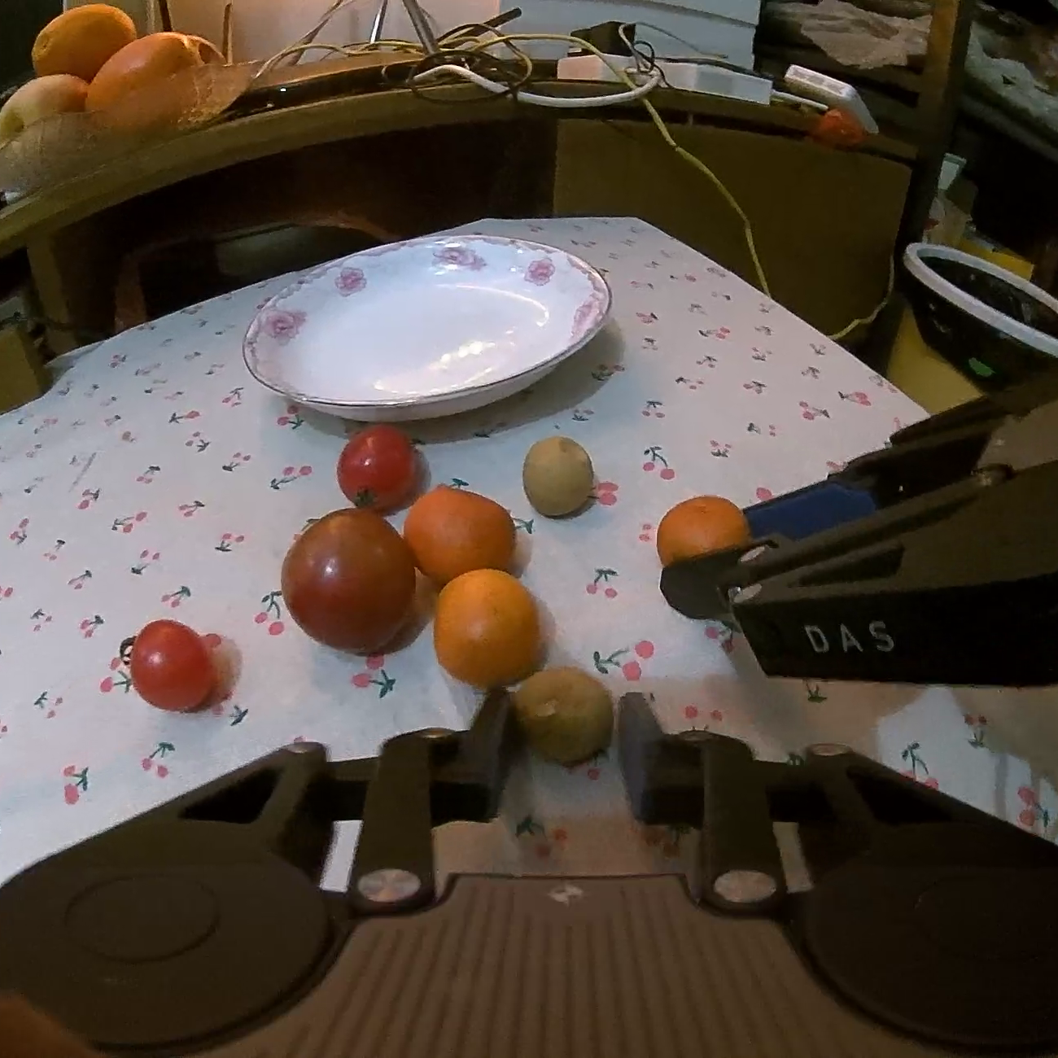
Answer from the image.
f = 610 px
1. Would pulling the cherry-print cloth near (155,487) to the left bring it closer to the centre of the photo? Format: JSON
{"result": "no"}
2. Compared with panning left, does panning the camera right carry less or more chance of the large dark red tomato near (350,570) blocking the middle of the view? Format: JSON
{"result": "less"}
